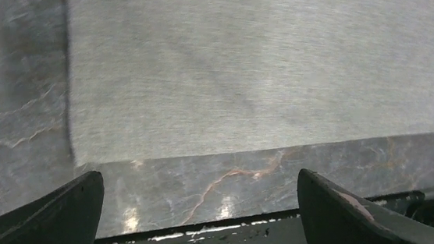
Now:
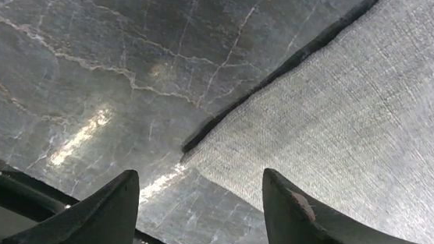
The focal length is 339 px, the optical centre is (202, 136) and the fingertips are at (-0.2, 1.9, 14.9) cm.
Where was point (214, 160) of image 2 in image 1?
[92, 148]
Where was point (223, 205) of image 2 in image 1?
[144, 174]
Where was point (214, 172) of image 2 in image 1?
[102, 155]
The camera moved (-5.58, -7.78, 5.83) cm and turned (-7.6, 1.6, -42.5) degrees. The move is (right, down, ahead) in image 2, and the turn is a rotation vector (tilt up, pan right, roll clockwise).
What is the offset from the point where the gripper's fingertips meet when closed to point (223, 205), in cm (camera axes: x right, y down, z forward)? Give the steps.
Same point in image 1: (144, 174)
Lens distortion: small
With the camera's turn undone = (144, 174) rotated by (7.6, -1.6, 42.5) degrees = (140, 80)
Parallax in y = 80 − 205 = -125 px
Pixels from centre = 80 − 136 = -56 px
Depth = (focal length × move down − pixels from centre × move ahead) / parallax = (339 × (-7.78) − (-56) × 5.83) / (-125) = (-2637.42 − (-326.48)) / (-125) = -2310.94 / (-125) = 18.5 cm
Right of the camera = (x − centre x) × depth / focal length = (223 − 202) × 18.5 / 339 = 1.1 cm
Down from the camera = (y − centre y) × depth / focal length = (205 − 136) × 18.5 / 339 = 3.8 cm
Offset = (right, down, depth) − fingertips = (1.1, 3.8, 18.5) − (-0.2, 1.9, 14.9) = (1.3, 1.9, 3.6) cm
Between the fingers? no
